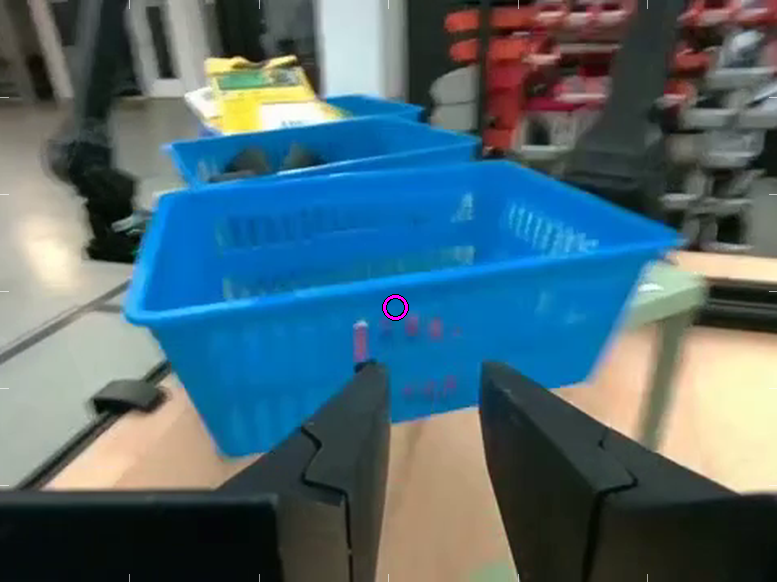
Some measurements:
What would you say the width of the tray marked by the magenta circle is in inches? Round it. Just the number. 6
